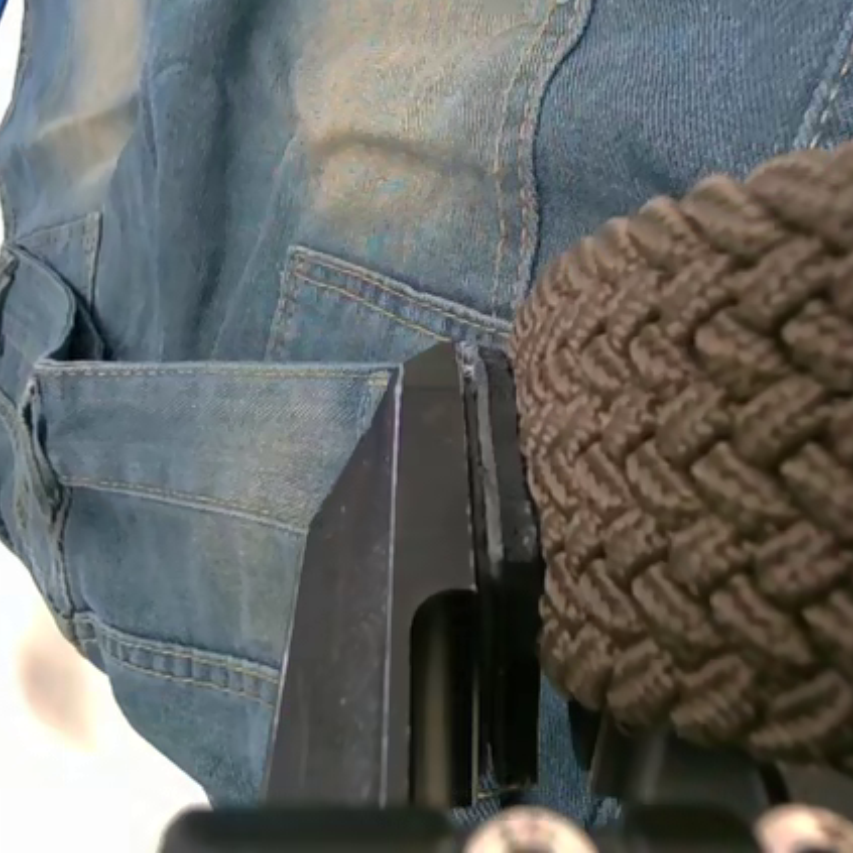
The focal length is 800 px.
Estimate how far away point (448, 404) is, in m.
0.075
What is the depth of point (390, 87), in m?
0.200
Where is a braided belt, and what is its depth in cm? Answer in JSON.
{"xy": [793, 493], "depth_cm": 5.6}
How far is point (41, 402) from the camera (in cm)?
27.3
